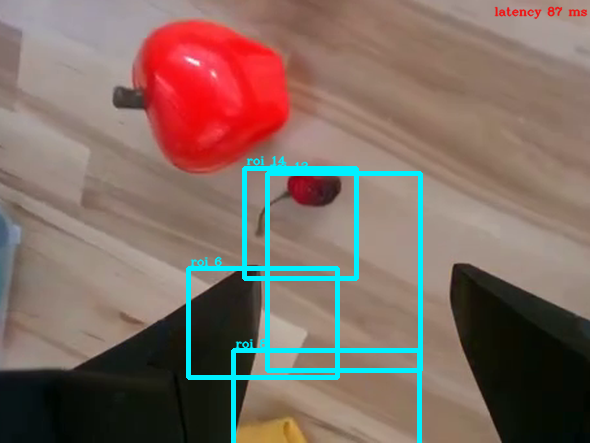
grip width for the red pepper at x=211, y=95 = 5 cm
